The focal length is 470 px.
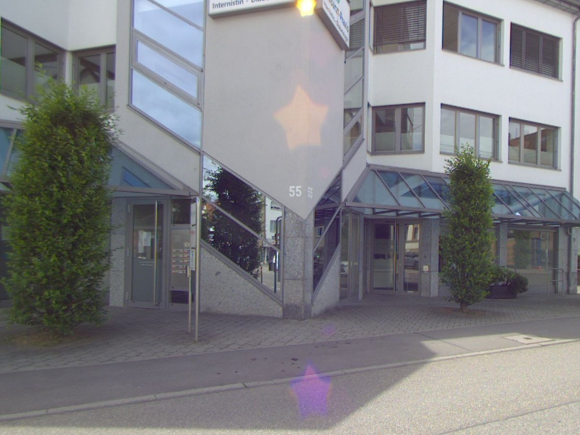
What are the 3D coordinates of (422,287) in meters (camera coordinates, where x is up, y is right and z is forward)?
(-2.14, 4.23, 14.65)

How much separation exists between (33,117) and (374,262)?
41.0 ft

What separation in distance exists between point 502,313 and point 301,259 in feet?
16.5

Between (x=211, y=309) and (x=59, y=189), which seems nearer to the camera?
(x=59, y=189)

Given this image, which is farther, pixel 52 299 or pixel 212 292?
pixel 212 292

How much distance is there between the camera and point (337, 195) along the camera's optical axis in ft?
38.1

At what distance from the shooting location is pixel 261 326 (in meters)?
8.41

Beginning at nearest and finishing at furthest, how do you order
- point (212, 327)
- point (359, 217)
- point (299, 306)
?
point (212, 327)
point (299, 306)
point (359, 217)

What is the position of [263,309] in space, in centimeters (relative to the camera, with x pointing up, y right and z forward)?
(-178, -51, 946)

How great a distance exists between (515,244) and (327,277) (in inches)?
1214

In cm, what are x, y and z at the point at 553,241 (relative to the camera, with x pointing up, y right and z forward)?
(-87, 990, 1699)

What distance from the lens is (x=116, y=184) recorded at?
975 cm

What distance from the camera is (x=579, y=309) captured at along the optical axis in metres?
11.3

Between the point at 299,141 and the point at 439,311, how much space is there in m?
4.89

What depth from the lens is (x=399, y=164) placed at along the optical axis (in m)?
15.0

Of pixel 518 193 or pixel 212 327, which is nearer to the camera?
pixel 212 327

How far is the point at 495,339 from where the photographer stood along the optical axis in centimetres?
780

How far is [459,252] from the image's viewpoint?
36.7 ft

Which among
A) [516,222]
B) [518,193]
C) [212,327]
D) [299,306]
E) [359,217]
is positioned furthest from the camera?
[516,222]

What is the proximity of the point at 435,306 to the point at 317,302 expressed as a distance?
330 centimetres

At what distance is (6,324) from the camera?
7.25m

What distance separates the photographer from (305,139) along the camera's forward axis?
30.7ft

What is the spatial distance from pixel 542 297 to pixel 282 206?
938cm
